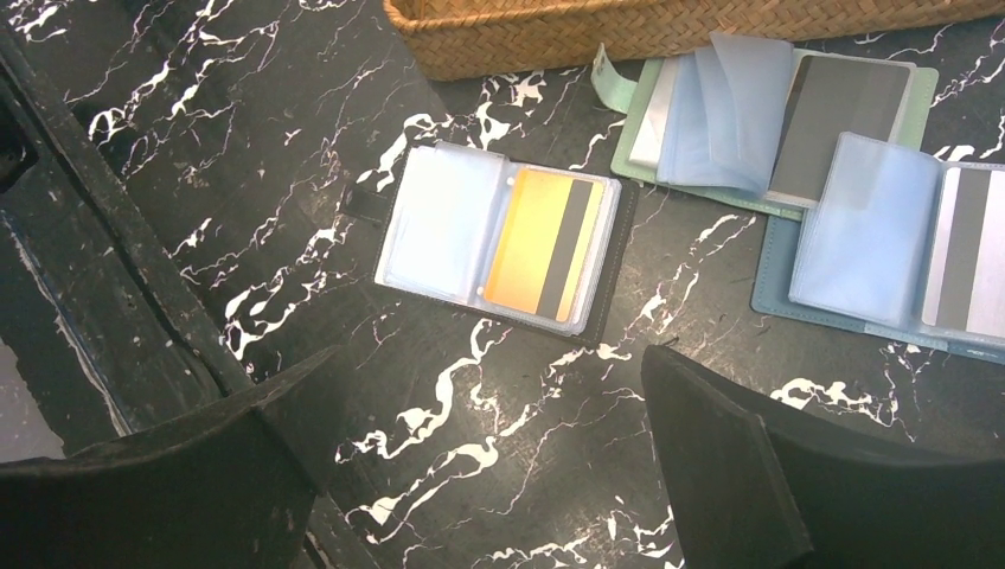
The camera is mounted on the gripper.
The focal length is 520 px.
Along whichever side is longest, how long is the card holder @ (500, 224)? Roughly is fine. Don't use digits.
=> Six inches.
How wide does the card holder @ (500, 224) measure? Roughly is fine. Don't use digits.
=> Four inches.
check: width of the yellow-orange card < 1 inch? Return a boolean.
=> False
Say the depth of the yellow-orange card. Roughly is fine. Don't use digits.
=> Twelve inches.
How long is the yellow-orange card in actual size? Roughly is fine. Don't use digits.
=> Three inches.
